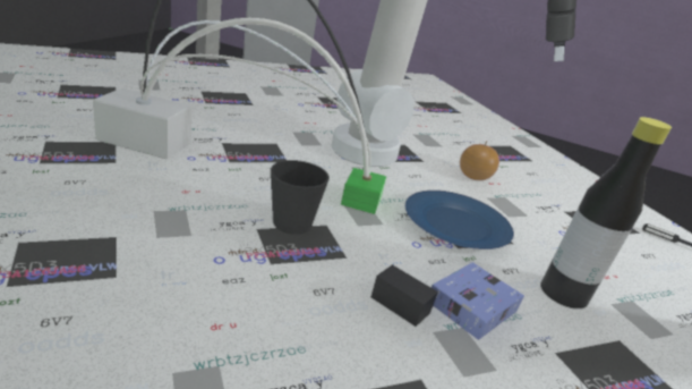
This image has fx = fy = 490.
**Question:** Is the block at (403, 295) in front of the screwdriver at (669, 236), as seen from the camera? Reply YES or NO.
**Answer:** YES

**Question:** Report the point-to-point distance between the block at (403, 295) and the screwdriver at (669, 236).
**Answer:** 549 mm

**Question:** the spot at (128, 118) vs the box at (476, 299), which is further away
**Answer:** The spot at (128, 118)

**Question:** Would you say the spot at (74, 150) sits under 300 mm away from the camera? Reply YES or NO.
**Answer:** NO

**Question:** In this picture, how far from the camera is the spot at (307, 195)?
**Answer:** 598 mm

